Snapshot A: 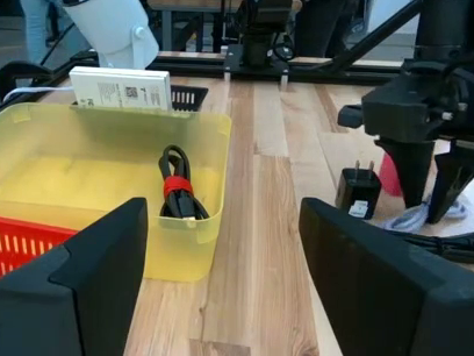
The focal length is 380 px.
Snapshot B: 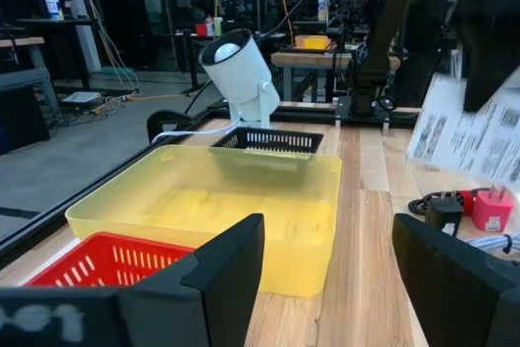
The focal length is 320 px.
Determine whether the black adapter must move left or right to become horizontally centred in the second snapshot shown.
left
